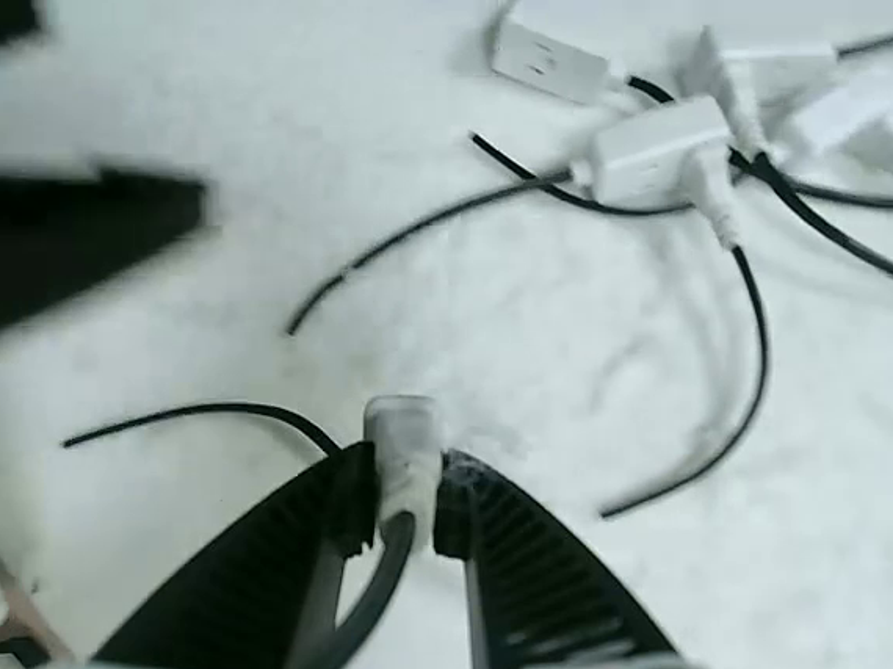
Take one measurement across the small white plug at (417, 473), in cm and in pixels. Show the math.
Actual size ≈ 1.1 cm
Opposite edges: (378, 473), (439, 473)
Apparent size = 439 - 378 = 61 px
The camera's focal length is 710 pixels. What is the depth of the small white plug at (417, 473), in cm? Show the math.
Distance = focal length * actual size / apparent size = 710 * 1.1 / 61 = 12.8 cm
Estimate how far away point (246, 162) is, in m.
0.302
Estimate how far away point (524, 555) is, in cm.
10.4
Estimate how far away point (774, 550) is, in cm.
23.4
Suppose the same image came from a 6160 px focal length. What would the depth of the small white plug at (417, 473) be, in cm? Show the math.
Distance = focal length * actual size / apparent size = 6160 * 1.1 / 61 = 111.1 cm
